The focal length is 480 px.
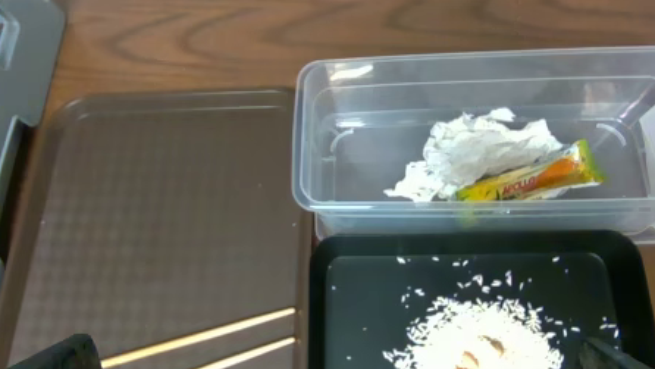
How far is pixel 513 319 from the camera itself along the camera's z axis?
40.0cm

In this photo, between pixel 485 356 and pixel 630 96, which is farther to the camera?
pixel 630 96

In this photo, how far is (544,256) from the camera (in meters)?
0.418

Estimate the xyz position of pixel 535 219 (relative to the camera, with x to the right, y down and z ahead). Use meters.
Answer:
(0.170, 0.029, 0.387)

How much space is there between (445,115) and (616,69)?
14.5 cm

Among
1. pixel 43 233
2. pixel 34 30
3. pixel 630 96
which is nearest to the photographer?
pixel 630 96

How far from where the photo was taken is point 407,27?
20.85 inches

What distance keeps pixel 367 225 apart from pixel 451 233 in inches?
2.97

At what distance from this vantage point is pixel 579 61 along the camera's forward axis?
39.2 cm

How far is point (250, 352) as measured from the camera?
41.6 cm

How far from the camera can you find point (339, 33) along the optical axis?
0.537 metres

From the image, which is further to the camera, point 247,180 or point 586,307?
point 247,180

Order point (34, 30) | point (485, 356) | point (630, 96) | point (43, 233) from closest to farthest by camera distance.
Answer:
point (485, 356) → point (630, 96) → point (43, 233) → point (34, 30)

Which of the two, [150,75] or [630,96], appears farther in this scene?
[150,75]

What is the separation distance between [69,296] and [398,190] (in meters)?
0.332

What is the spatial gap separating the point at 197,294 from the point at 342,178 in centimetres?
17.6

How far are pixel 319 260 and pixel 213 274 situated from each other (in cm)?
10.3

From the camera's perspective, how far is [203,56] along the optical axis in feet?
1.793

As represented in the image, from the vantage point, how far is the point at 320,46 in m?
0.533

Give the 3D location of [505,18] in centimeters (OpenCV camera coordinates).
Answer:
(19.3, -17.9, 52.0)

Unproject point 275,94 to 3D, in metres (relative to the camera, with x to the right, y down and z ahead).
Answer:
(-0.055, -0.095, 0.510)

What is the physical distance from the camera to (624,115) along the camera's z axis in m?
0.440

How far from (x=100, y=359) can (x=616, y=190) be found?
1.618 feet
